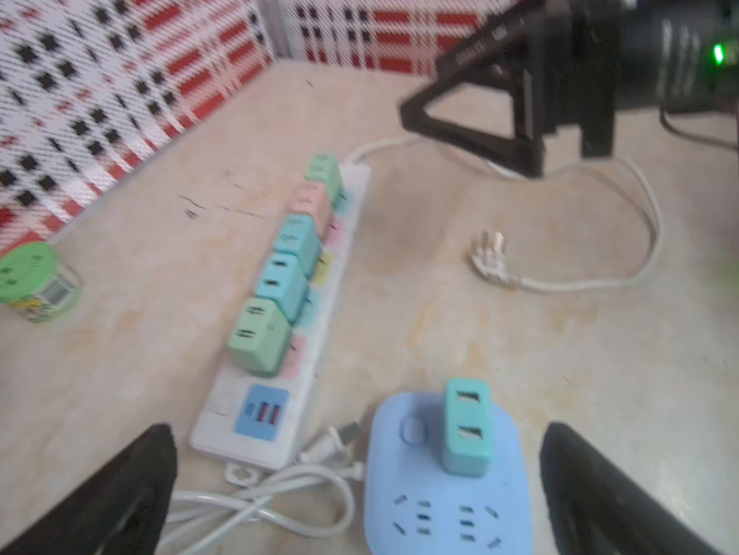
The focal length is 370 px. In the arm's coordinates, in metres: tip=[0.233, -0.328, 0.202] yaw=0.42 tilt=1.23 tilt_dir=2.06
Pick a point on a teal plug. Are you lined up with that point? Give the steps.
Teal plug: at (469, 409)
Spot straight below the gripper: (409, 540)
Gap right in the image ~ 0.043 m
Gap up in the image ~ 0.051 m
Image right, in the arm's axes = (cos(yaw), sin(yaw)) = (cos(0.42), sin(0.42)) = (0.913, 0.408)
Image up, in the arm's axes = (-sin(yaw), cos(yaw)) = (-0.408, 0.913)
Move = gap right * image right + gap up * image up = 0.043 * (0.913, 0.408) + 0.051 * (-0.408, 0.913) = (0.018, 0.064) m
New position = tip + move = (0.233, -0.328) + (0.018, 0.064) = (0.251, -0.264) m
Distance to move = sqrt(0.018**2 + 0.064**2) = 0.066 m
Lined up (within 0.02 m)? 0.066 >= 0.02, so no
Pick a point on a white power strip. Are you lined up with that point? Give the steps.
White power strip: at (247, 429)
Spot straight below the gripper: (409, 540)
Gap right in the image ~ -0.111 m
Gap up in the image ~ 0.061 m
Image right, in the arm's axes = (cos(yaw), sin(yaw)) = (cos(0.42), sin(0.42)) = (0.913, 0.408)
Image up, in the arm's axes = (-sin(yaw), cos(yaw)) = (-0.408, 0.913)
Move = gap right * image right + gap up * image up = -0.111 * (0.913, 0.408) + 0.061 * (-0.408, 0.913) = (-0.126, 0.010) m
New position = tip + move = (0.233, -0.328) + (-0.126, 0.010) = (0.107, -0.318) m
Distance to move = sqrt((-0.126)**2 + 0.010**2) = 0.126 m
Lined up (within 0.02 m)? 0.126 >= 0.02, so no
